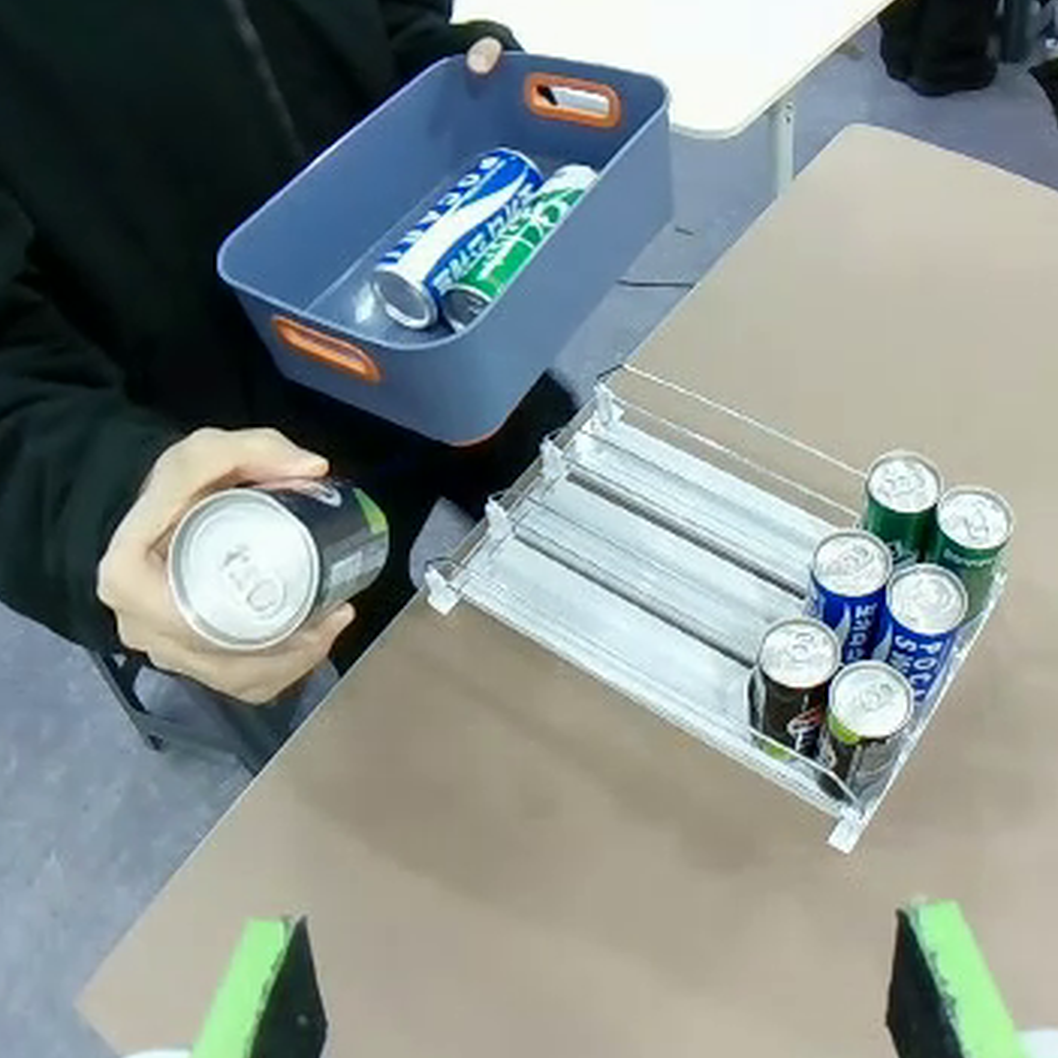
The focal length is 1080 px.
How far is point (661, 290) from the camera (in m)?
2.261
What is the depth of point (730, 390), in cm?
94.8
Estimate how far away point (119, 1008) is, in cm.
69.6
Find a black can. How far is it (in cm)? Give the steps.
Position in the image: (800, 652)
Endpoints: (751, 677), (827, 697)
Span in the image = sqrt((827 - 751)^2 + (697 - 677)^2) = 79 px
Physical span ≈ 4.9 cm
Depth = focal length * physical span / span in the image = 1080 * 4.9 / 79 = 67.0 cm
